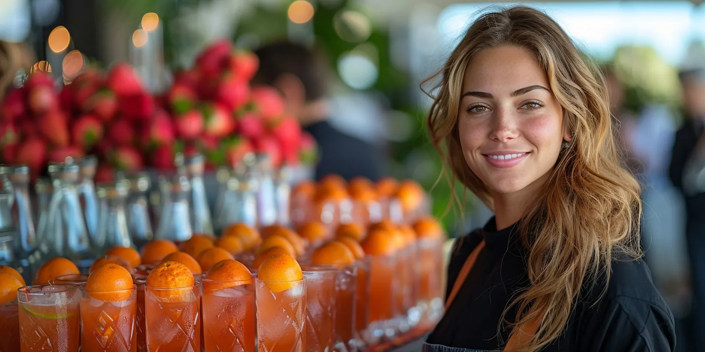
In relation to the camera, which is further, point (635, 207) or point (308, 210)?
point (308, 210)

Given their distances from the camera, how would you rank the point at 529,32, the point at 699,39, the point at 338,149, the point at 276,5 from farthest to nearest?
the point at 699,39 > the point at 276,5 > the point at 338,149 > the point at 529,32

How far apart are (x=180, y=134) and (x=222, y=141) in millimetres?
163

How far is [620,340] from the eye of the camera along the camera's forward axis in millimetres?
1151

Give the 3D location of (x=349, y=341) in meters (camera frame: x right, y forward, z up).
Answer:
(-0.01, 1.44, -0.34)

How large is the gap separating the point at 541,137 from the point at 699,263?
3.78 meters

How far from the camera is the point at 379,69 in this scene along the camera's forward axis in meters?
6.52

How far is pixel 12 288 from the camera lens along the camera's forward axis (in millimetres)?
1193

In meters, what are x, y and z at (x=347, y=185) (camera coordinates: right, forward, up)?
(-0.02, 2.89, -0.04)

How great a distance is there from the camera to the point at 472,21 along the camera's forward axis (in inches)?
60.9

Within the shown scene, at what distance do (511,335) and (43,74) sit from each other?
1609 mm

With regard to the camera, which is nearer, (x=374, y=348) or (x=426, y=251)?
(x=374, y=348)

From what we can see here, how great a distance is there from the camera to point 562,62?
1.38 metres

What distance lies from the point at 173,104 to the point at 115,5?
6.73 ft

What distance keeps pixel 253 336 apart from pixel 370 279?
493 millimetres

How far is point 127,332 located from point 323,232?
2.58 feet

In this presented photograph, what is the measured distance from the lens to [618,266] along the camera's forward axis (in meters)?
1.22

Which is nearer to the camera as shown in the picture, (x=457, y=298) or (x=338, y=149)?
(x=457, y=298)

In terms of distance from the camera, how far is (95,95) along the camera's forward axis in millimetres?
2270

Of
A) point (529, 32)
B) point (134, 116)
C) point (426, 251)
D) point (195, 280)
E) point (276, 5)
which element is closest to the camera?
point (195, 280)

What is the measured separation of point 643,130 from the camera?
23.9 feet

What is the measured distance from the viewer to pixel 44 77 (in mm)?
2146

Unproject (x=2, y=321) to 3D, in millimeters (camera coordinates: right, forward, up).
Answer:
(-596, 1187, -248)
